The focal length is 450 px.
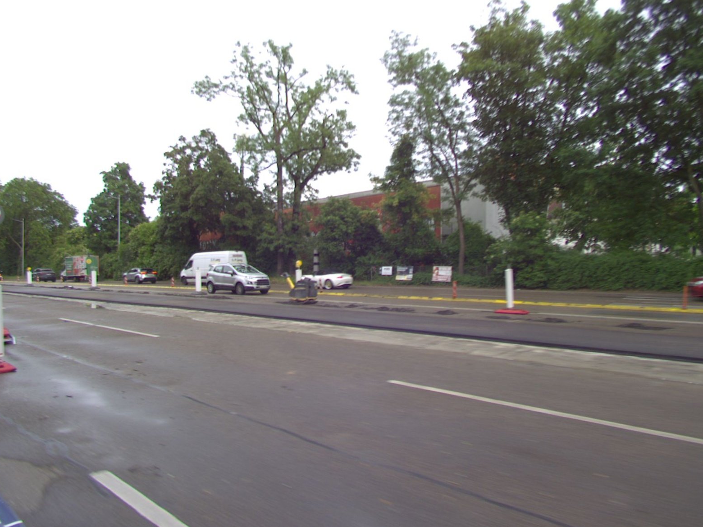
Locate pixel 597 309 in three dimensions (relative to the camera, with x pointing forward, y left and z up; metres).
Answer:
(14.26, -7.59, -1.38)

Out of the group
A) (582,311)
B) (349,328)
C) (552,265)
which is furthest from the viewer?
(552,265)

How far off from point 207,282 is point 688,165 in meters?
22.9

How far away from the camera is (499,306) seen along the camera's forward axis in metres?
15.6

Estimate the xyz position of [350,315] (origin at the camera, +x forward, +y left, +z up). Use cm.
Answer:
(1305, 5, -146)

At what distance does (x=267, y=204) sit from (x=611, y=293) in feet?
85.4

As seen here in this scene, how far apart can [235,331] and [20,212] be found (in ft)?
280

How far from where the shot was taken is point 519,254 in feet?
74.8

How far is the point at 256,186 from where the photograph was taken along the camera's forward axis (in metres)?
36.4

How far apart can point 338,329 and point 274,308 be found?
16.6ft

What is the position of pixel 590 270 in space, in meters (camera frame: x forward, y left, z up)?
(21.15, -10.96, -0.28)

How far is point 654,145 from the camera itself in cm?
2093

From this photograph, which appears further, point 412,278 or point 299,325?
point 412,278

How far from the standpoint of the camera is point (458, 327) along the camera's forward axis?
10.4 meters

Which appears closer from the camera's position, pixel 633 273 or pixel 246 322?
pixel 246 322

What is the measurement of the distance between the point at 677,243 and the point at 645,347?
620 inches

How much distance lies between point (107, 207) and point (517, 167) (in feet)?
158

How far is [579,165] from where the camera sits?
20991 millimetres

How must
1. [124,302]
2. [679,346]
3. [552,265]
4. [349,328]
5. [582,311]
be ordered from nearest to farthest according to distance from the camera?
1. [679,346]
2. [349,328]
3. [582,311]
4. [124,302]
5. [552,265]

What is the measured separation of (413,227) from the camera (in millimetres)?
28419

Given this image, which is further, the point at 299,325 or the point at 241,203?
the point at 241,203

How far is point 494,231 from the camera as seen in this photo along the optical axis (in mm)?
34559

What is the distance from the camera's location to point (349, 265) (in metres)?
31.7
